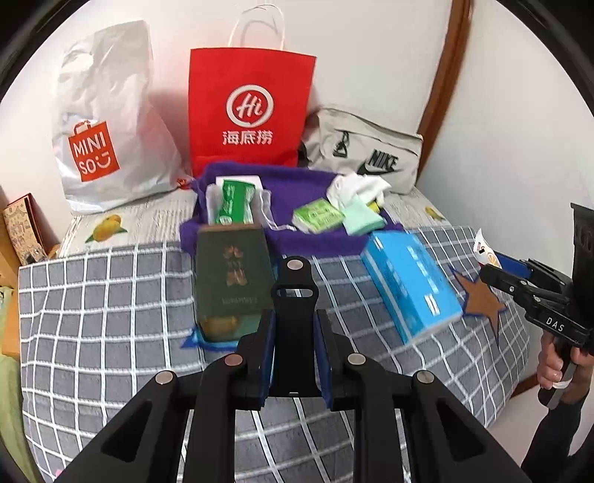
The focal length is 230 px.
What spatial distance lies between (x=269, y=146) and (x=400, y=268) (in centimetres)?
33.5

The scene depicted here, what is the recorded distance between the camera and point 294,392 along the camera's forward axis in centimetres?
9.9

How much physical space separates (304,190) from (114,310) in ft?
1.277

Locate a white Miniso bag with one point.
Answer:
(108,126)

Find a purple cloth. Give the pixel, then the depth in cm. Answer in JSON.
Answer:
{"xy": [297, 186], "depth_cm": 45.0}

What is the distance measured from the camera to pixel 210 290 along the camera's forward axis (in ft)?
0.645

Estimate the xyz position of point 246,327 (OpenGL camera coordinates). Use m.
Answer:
(-0.044, -0.065, -0.206)

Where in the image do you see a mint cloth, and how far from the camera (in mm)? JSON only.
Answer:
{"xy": [362, 221], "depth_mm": 356}

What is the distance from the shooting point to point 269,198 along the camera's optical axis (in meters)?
0.372

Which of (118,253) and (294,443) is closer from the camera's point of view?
(294,443)

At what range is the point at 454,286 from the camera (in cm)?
34.7

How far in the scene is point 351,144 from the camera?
0.450 metres

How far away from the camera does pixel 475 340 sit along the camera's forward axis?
25.3 cm

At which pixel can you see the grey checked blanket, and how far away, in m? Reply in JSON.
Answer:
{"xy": [111, 316], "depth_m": 0.204}

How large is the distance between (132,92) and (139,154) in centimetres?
10.4

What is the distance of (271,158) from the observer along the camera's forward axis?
17.24 inches

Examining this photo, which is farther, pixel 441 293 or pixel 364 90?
pixel 364 90

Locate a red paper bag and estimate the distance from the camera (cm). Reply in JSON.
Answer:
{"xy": [249, 112], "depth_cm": 35.1}

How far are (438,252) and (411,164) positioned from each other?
262mm

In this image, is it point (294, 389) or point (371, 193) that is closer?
point (294, 389)

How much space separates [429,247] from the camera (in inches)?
15.63

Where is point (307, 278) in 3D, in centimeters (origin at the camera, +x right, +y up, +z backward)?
(0.9, -1.2, -13.2)

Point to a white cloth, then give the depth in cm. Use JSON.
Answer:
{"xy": [356, 188], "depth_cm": 36.8}
